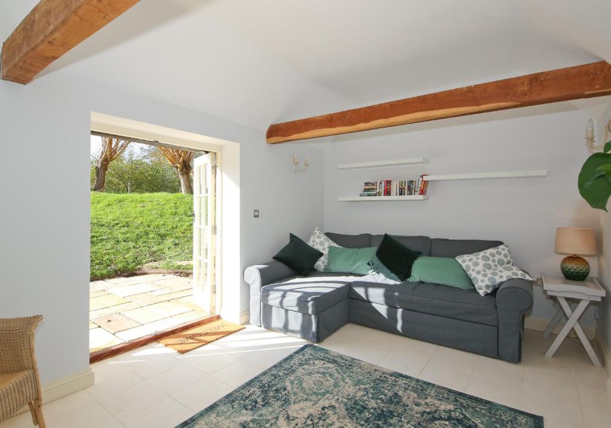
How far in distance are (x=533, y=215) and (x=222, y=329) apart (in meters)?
3.65

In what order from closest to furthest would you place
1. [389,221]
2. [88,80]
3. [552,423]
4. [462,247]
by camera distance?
[552,423] → [88,80] → [462,247] → [389,221]

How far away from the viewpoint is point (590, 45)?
83.7 inches

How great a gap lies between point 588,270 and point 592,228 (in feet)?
1.32

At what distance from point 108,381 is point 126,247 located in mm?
4343

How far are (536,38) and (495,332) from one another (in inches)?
94.1

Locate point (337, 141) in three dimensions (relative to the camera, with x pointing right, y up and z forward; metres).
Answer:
(0.50, 1.13, 5.00)

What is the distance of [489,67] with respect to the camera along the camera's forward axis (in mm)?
2941

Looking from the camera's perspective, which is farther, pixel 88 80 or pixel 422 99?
pixel 422 99

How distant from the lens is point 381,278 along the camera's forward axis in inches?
143

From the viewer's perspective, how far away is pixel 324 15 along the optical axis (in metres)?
2.33

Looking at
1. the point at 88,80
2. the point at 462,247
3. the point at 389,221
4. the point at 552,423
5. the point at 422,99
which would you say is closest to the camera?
the point at 552,423

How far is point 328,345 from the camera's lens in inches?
122

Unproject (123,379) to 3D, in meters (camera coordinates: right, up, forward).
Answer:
(-1.42, -1.29, 2.50)

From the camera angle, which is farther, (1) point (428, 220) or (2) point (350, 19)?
(1) point (428, 220)

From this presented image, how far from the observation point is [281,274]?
3771 mm

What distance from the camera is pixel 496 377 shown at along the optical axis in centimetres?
252

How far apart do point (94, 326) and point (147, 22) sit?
313cm

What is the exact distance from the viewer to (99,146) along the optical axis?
21.0 feet

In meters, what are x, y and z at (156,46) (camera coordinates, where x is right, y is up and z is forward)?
(-1.14, 1.28, 2.45)

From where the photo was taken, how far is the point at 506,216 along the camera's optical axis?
3.70 meters

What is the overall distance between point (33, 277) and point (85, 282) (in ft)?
1.08

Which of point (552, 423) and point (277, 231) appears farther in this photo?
point (277, 231)
